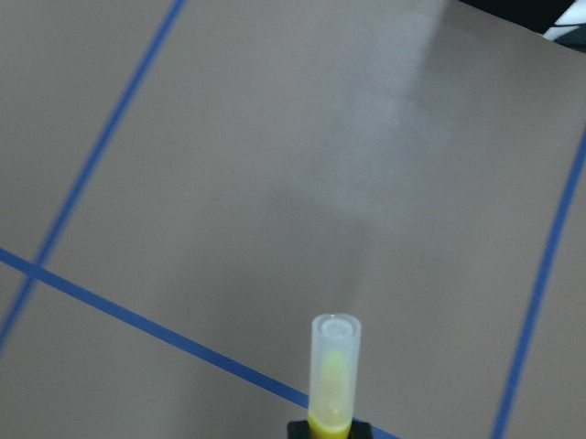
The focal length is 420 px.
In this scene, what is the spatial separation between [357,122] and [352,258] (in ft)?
0.426

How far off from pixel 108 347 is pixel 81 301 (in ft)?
0.155

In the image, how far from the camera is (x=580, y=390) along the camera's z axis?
1.165 ft

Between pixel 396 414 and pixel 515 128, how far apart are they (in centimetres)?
28.4

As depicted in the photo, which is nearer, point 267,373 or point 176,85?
point 267,373

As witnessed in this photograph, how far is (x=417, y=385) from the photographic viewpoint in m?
0.356

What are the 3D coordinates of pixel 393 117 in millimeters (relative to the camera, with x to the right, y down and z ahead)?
(95, -96, 402)

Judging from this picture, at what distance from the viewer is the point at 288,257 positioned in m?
0.376

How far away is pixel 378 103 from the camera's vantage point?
40.5 centimetres

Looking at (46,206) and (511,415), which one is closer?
(511,415)

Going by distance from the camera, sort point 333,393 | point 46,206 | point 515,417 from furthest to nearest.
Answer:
point 46,206 → point 515,417 → point 333,393

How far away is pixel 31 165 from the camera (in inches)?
15.45

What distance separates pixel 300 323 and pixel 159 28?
0.317 metres

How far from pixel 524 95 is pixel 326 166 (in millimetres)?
205

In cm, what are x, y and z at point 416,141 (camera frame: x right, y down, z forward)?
(11.6, -7.2, 39.7)

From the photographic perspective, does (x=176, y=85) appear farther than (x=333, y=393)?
Yes

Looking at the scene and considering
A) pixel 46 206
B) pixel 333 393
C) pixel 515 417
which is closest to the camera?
pixel 333 393

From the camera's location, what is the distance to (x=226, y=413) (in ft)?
1.152

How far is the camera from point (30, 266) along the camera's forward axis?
0.374 metres

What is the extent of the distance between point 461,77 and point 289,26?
176mm

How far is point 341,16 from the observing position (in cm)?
42.2

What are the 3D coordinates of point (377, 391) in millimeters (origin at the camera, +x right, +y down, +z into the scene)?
(71, 146, 355)

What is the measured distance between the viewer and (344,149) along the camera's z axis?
1.299ft
